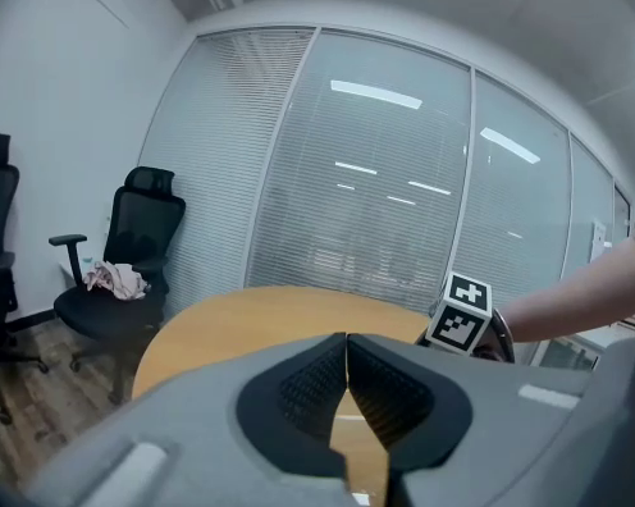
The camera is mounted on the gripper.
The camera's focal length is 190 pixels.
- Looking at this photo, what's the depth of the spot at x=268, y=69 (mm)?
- Approximately 954mm.
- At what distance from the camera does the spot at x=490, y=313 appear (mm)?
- Approximately 171mm.
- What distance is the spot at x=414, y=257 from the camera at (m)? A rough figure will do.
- Approximately 0.96m.
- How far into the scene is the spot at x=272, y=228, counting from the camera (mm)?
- Approximately 1059mm.
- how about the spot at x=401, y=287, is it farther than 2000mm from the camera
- No.
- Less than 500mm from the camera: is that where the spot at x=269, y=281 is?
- No.
